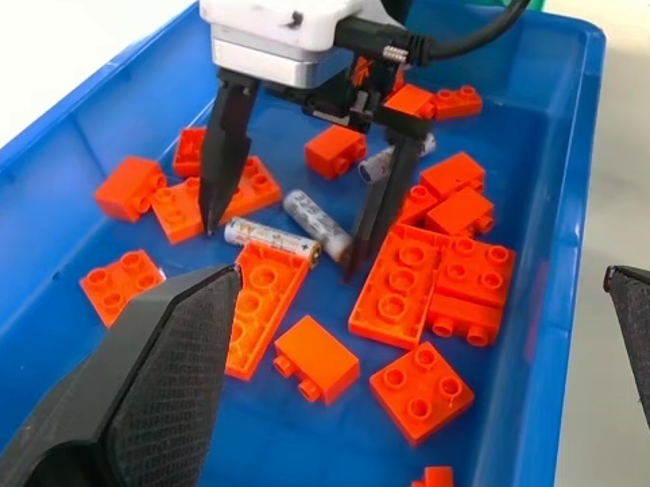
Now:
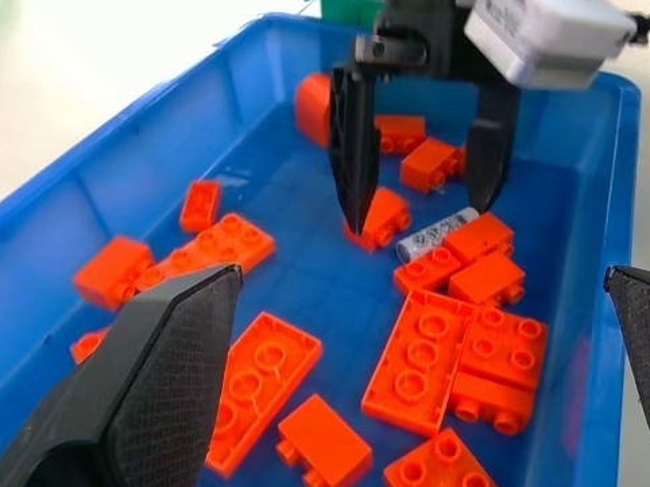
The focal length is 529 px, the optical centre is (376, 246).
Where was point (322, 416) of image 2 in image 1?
[314, 333]
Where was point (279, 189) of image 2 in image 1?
[266, 134]
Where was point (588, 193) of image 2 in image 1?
[555, 134]
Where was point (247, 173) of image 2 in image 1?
hidden
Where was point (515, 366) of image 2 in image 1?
[485, 286]
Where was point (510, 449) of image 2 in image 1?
[481, 357]
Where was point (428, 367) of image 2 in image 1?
[407, 291]
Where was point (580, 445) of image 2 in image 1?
[536, 341]
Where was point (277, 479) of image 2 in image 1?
[276, 387]
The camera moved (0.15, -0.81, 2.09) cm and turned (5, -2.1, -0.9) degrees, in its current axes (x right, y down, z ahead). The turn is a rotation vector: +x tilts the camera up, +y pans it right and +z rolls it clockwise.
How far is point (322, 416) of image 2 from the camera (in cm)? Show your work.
Match in image 1: (314, 333)
Lens distortion: small
Corrected for the turn = (314, 333) rotated by (-5, 2.1, 0.9) degrees = (331, 380)
Parallax in y = 380 − 416 = -36 px
Pixels from centre = 380 − 246 = 134 px
Depth = (focal length × move down − pixels from centre × move ahead) / parallax = (529 × (-0.81) − 134 × 2.09) / (-36) = (-428.49 − 280.06) / (-36) = -708.55 / (-36) = 19.7 cm
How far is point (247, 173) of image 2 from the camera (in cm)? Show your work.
Match in image 1: hidden, so can't triangulate
Estimated depth ≈ 30.5 cm
